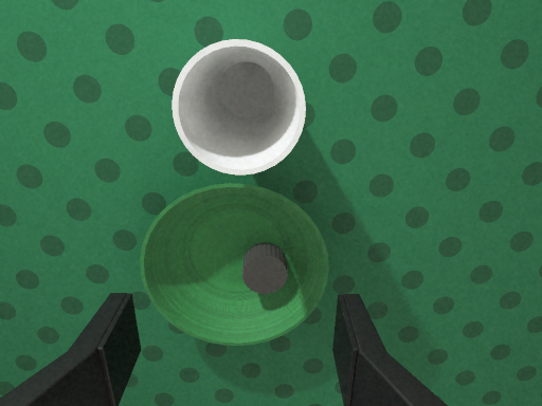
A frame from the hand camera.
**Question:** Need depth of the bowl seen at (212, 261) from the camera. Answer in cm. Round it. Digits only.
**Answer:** 34

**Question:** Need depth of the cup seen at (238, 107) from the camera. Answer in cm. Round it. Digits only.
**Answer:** 29

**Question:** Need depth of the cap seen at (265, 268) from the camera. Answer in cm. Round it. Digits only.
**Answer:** 31

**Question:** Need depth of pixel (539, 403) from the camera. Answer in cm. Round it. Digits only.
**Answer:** 42

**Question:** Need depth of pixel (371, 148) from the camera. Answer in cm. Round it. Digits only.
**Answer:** 31

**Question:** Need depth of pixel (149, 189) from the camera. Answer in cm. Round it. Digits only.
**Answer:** 32

